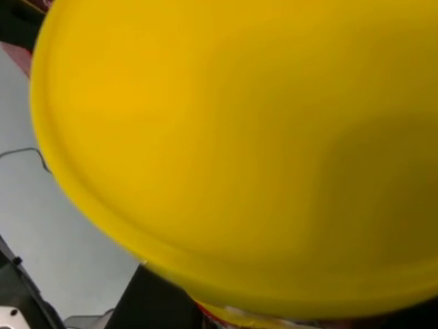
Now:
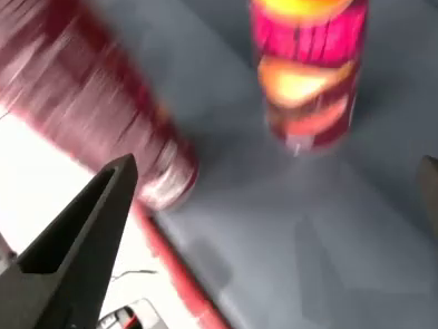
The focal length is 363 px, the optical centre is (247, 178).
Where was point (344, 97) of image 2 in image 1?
moved
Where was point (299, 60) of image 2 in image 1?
moved
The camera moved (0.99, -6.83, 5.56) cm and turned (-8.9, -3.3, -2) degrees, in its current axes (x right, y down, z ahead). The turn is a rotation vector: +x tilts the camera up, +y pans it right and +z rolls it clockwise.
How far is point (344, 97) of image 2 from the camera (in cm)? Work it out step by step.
Same point in image 1: it moved, so can't triangulate
Depth ≈ 22.7 cm
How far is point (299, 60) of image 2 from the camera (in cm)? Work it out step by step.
Same point in image 1: it moved, so can't triangulate
Depth ≈ 18.9 cm
